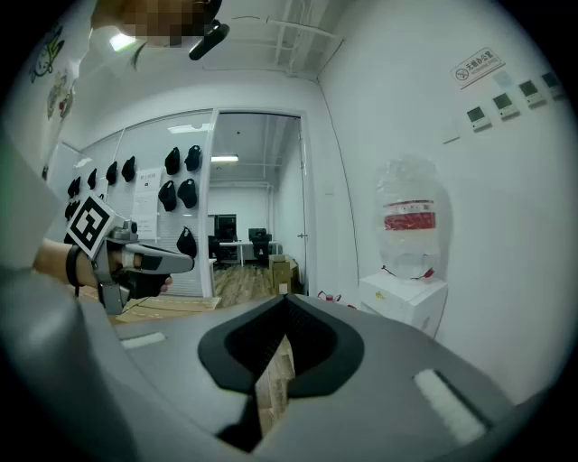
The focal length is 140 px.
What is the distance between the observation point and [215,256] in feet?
11.998

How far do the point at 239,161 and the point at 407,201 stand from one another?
14.186 ft

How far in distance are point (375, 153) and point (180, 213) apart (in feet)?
5.022

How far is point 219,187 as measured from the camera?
4333 mm

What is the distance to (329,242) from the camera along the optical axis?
123.9 centimetres

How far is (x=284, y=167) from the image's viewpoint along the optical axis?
331.9 cm

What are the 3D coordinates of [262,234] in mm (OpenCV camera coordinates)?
(-783, 128, 3926)

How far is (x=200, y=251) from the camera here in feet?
3.253

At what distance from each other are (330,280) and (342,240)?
15.86 inches

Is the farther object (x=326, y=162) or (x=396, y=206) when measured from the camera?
(x=326, y=162)

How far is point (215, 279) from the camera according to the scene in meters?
2.881

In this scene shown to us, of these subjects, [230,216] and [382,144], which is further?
[230,216]

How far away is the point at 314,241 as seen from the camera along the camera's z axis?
4.005 feet

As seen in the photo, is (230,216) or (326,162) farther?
(230,216)

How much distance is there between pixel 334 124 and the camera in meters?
1.133

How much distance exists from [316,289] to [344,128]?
150.2 cm

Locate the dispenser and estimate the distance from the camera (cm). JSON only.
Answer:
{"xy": [405, 302], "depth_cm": 32.2}

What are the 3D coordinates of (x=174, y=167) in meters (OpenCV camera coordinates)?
(-0.995, -0.545, 0.910)
